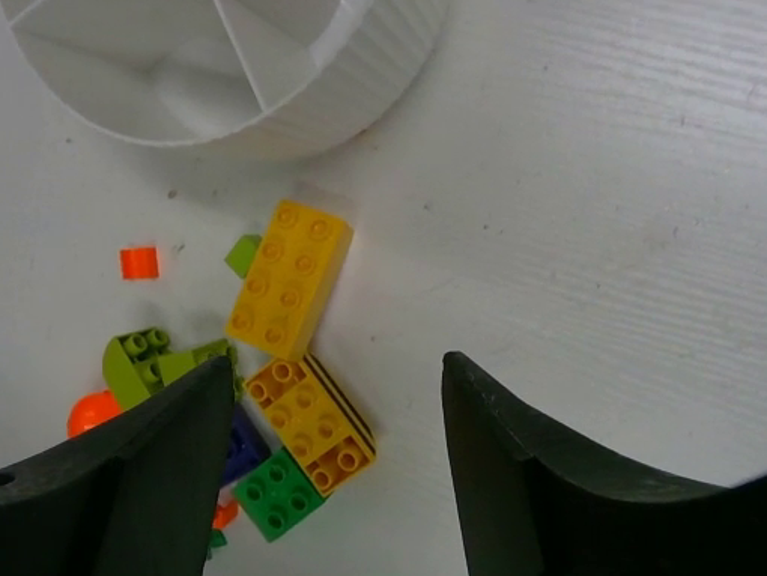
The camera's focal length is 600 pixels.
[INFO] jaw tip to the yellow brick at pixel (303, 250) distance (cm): 10.9
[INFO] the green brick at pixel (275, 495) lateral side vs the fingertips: left
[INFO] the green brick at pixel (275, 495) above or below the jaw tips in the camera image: below
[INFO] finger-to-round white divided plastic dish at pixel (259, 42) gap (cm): 10.0
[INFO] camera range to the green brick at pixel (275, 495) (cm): 27.2
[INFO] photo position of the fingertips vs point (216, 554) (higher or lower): higher
